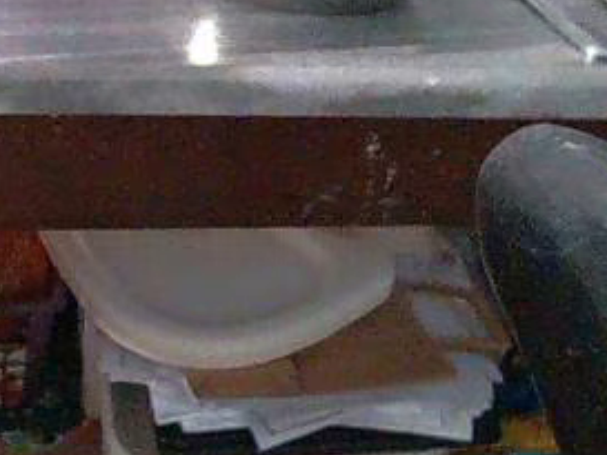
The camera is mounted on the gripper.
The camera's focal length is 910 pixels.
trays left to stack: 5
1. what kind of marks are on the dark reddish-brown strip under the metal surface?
pale smudges and specks
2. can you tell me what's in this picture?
a shiny metal surface sits above a dark reddish-brown edge, with a pale rounded tray-like thing on a messy stack of papers and brown cardboard-like pieces below, and a dark rounded object on the right.
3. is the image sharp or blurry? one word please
blurry
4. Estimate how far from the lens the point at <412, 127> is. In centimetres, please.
34.7 cm.
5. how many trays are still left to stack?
there are 5 trays left to stack.
